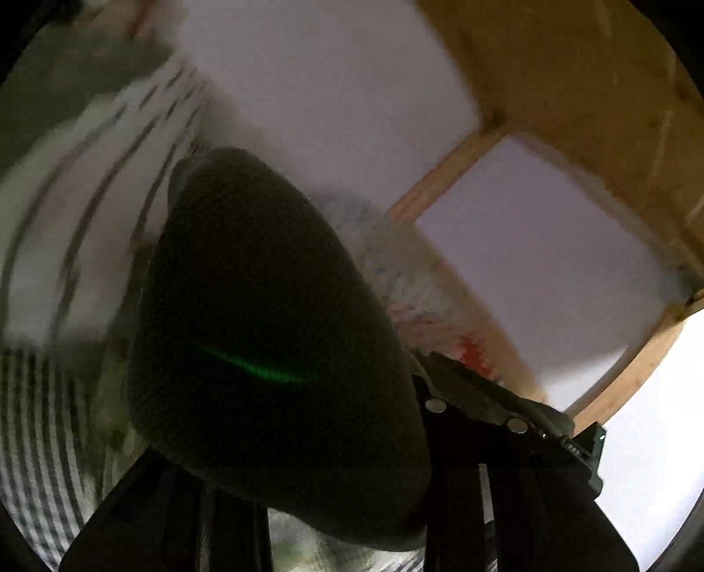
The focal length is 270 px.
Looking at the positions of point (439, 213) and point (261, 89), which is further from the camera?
point (439, 213)

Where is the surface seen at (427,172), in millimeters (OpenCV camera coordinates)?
(380, -587, 1199)

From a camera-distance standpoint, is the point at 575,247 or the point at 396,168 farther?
the point at 396,168

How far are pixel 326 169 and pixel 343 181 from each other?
0.328 ft

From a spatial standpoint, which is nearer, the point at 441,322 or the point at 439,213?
the point at 441,322

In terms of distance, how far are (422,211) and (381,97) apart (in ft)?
1.837

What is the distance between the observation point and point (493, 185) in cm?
98.8

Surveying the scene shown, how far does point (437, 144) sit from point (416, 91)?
0.982 ft

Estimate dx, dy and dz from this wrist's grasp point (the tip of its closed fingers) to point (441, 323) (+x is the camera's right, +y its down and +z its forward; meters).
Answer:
(0.239, 0.043, 0.550)

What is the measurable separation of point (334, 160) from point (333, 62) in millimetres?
398

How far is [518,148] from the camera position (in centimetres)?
92.3

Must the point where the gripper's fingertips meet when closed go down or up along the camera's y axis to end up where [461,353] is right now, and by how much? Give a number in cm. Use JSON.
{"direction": "down", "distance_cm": 11.3}

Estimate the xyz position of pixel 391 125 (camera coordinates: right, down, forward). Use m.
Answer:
(0.175, -0.683, 0.956)

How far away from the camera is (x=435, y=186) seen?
114.9cm

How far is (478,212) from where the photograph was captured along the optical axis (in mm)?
1010

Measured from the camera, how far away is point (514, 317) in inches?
31.83

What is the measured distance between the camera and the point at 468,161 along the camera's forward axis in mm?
1081

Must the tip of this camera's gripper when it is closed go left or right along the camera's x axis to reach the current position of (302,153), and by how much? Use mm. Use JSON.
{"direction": "left", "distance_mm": 167}

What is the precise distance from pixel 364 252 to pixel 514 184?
72.3cm

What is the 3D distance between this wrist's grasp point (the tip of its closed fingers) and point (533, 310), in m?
0.888

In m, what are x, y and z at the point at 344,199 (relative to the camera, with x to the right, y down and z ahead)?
(-0.016, -0.365, 1.016)

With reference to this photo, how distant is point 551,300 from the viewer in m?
0.728

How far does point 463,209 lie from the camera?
1.063m

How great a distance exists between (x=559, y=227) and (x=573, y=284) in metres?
0.223

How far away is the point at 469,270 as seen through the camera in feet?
3.200
